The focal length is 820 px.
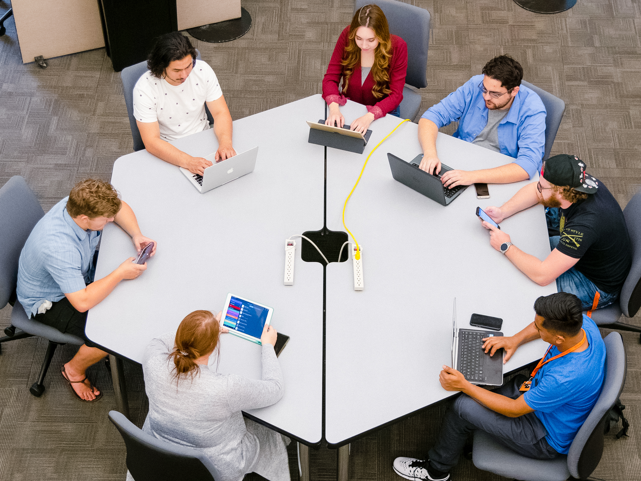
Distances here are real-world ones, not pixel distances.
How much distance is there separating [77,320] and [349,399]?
1.32m

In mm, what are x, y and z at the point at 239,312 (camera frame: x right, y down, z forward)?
(-321, 284, 3256)

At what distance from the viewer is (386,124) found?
415 centimetres

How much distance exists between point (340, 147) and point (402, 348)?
1189mm

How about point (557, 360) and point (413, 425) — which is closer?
point (557, 360)

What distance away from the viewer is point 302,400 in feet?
9.94

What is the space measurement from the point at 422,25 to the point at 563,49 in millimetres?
1773

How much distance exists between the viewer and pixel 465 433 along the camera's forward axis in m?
3.37

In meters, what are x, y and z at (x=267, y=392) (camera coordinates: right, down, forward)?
(-0.19, 0.54, 2.93)

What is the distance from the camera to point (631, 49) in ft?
18.9

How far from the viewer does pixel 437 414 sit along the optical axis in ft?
12.8

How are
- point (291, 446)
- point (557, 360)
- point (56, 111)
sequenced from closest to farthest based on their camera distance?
point (557, 360), point (291, 446), point (56, 111)

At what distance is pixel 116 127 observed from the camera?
5.20 metres

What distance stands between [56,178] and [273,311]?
220cm

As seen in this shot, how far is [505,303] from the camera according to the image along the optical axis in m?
3.35

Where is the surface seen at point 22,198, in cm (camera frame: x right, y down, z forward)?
(-132, -19, 365)

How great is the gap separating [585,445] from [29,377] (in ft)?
8.43

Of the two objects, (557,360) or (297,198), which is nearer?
(557,360)

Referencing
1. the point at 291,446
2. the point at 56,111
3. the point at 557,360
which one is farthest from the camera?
the point at 56,111

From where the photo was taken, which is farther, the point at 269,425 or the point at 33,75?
the point at 33,75

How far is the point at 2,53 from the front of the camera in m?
5.65

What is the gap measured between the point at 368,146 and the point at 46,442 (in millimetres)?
2047

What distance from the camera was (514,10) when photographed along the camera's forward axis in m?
6.08
